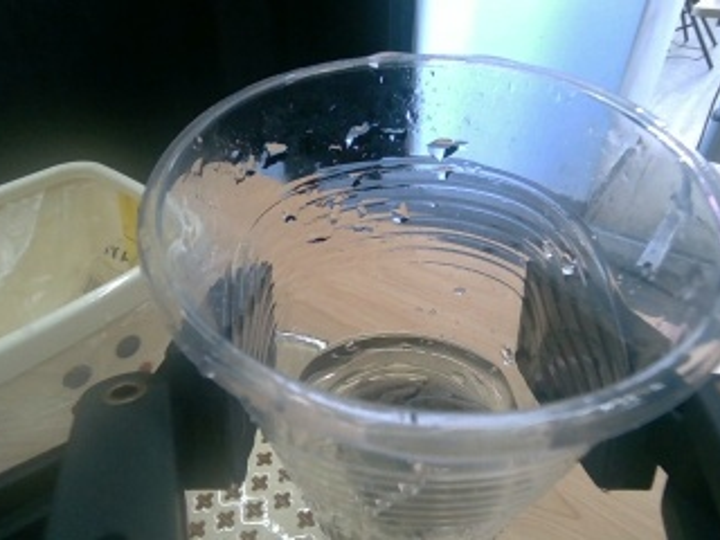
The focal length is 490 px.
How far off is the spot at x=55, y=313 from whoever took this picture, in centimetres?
22.5 centimetres

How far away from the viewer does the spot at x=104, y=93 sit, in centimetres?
120.1 centimetres

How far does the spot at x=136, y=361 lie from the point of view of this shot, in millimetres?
270 millimetres

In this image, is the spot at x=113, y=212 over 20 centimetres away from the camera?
yes

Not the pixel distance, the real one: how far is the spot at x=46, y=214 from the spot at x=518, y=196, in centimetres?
34.1 centimetres

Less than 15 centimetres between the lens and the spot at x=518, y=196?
yes

